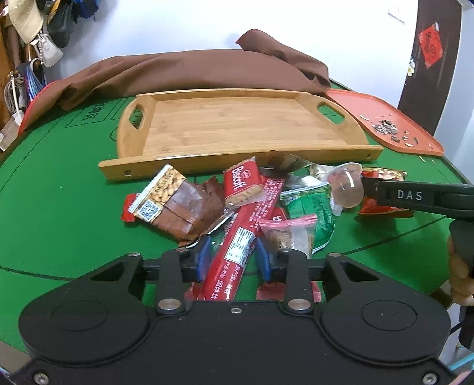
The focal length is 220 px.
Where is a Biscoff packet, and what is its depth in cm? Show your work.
Pixel: (242, 179)
Edge pixels: (223, 190), (261, 177)
Size in pixels = √((261 − 223)² + (190 − 177)²) = 40 px
Actual size ≈ 3.5 cm
Distance = focal length × actual size / size in pixels = 220 × 3.5 / 40 = 19.2 cm
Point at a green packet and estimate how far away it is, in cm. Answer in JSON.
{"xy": [305, 201], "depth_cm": 18.5}
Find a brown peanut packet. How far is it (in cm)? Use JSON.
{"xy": [180, 207], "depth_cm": 17.6}
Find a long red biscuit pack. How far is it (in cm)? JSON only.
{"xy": [226, 270], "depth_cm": 13.1}
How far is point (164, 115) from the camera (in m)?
0.343
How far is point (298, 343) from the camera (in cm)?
4.3
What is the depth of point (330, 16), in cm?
79.9
